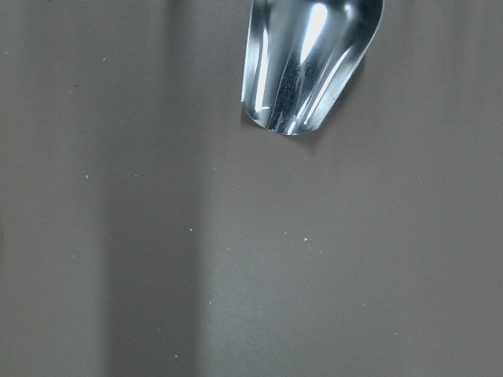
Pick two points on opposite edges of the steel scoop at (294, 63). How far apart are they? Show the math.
Real span: about 8.8 cm
Edges: (245, 58), (354, 69)
Apparent span = sqrt((354 - 245)^2 + (69 - 58)^2) = 110 px
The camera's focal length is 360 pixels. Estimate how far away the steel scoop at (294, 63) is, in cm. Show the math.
Depth = focal length * real span / apparent span = 360 * 8.8 / 110 = 28.8 cm
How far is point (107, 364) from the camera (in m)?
0.34
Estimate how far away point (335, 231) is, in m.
0.32
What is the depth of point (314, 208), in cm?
32.3
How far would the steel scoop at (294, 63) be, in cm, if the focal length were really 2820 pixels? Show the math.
Depth = focal length * real span / apparent span = 2820 * 8.8 / 110 = 225.6 cm
